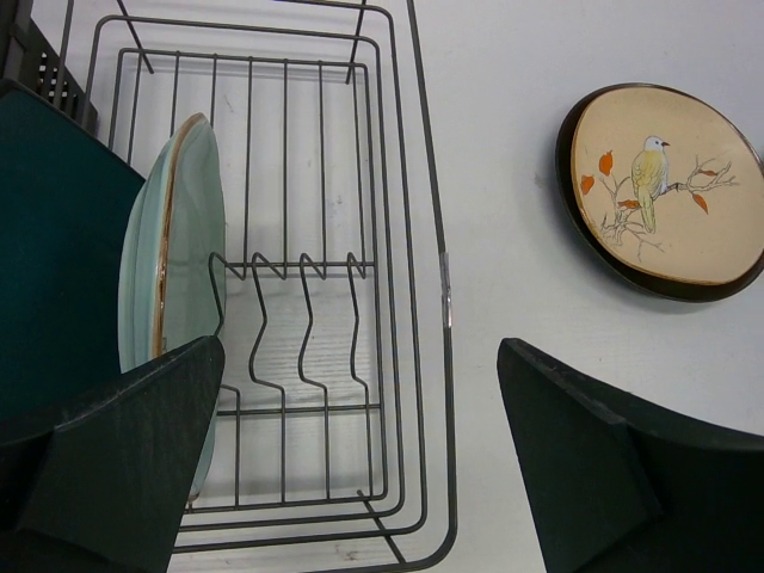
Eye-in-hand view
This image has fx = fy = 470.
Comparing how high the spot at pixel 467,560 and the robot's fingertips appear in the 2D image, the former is lower.
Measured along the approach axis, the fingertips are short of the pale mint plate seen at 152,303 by 0.024 m.
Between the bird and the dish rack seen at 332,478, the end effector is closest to the dish rack.
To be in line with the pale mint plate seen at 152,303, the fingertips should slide 0.078 m to the left.
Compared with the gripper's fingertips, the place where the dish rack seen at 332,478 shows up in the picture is lower.
